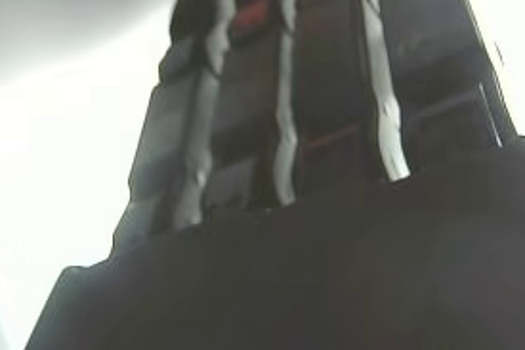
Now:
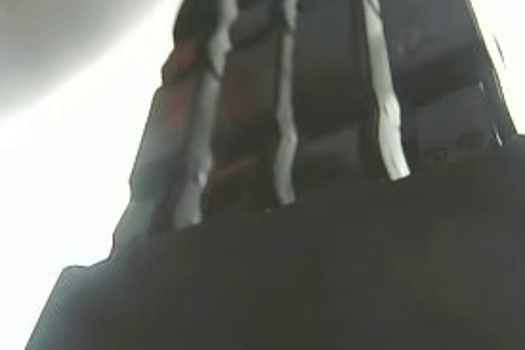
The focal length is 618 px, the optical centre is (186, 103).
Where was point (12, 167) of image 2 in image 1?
[92, 100]
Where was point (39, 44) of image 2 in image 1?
out of view
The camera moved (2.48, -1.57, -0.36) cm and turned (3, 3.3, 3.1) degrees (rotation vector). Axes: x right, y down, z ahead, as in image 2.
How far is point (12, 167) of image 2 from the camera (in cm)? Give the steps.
Same point in image 1: (92, 100)
Lens distortion: small
With the camera's turn undone = (92, 100) rotated by (-3, -3.3, -3.1) degrees = (56, 139)
Shift in x = 56 - 12 = 44 px
Pixels from centre = 56 - 186 = -130 px
Depth = (focal length · move right - pixels from centre · move ahead) / shift = (618 · 2.48 - (-130) · (-0.36)) / 44 = (1532.64 - 46.8) / 44 = 1485.84 / 44 = 33.8 cm
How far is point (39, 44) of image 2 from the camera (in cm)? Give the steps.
Same point in image 1: out of view, so can't triangulate
Depth by eye ≈ 31.4 cm
